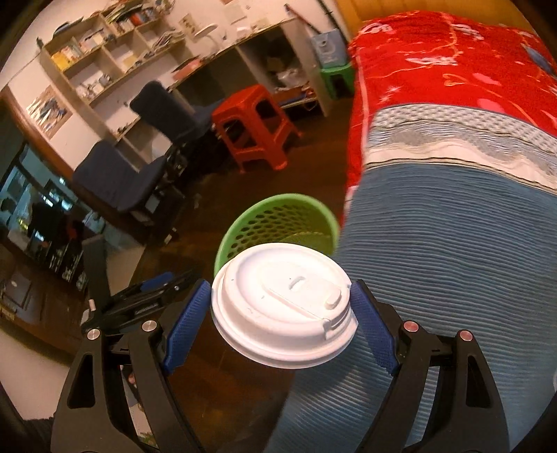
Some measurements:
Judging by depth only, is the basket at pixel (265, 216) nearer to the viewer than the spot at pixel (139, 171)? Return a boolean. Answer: true
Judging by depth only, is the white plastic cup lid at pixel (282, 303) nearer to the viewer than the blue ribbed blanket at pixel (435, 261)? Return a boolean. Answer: true
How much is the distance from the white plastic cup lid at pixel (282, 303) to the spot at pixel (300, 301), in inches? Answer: I'd say 0.4 in.
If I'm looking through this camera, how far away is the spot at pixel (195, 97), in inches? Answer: Around 71.8 in.
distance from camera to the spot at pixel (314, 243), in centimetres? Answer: About 55.9 cm from the camera.
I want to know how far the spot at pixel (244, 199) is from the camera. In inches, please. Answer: About 48.2 in.
